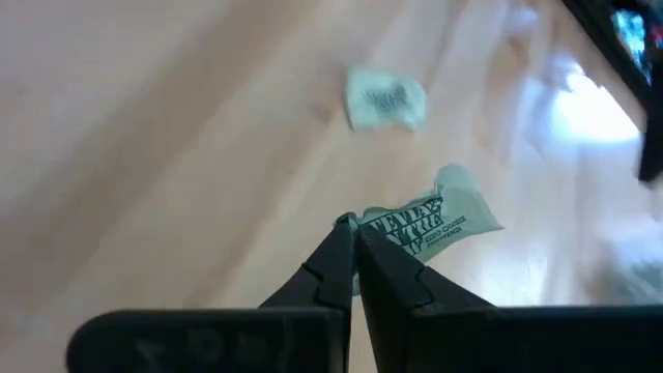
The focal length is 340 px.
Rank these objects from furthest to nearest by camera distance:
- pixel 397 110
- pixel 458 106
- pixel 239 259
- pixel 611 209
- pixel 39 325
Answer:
pixel 611 209 → pixel 458 106 → pixel 397 110 → pixel 239 259 → pixel 39 325

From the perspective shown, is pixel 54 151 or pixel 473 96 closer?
pixel 54 151

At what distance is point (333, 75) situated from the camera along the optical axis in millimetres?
185

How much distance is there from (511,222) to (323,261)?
203 millimetres

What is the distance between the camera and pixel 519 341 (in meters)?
0.037

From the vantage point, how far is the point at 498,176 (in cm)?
24.1

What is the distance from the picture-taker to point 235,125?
147mm

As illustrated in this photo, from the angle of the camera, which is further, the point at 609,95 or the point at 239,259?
the point at 609,95

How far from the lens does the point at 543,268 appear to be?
23.9cm

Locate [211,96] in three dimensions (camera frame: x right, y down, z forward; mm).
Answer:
(-50, -37, 145)

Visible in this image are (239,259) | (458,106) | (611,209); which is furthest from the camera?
(611,209)

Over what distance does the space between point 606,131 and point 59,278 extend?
0.494 metres

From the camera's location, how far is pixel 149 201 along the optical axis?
0.121 metres

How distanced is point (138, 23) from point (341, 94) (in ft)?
0.323

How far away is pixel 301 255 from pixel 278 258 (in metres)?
0.011

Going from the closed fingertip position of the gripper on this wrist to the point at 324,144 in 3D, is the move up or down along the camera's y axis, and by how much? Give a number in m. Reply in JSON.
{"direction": "up", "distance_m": 0.038}

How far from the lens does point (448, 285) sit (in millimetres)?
67

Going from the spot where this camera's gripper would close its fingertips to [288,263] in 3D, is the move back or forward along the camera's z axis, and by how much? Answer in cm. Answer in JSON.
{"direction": "forward", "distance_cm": 3.3}

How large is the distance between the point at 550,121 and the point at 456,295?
1.042 feet

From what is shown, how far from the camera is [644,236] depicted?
346mm

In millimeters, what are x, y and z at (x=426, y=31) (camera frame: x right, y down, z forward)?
(71, -111, 245)

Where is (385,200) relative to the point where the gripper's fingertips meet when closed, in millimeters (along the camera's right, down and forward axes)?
(20, -10, 71)

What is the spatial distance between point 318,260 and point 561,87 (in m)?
0.383

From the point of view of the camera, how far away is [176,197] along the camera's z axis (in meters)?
0.126

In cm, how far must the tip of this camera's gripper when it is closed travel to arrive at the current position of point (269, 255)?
4.7

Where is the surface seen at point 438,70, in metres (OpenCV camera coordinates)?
(0.078, -0.080, 0.239)

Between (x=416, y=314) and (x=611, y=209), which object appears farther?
(x=611, y=209)
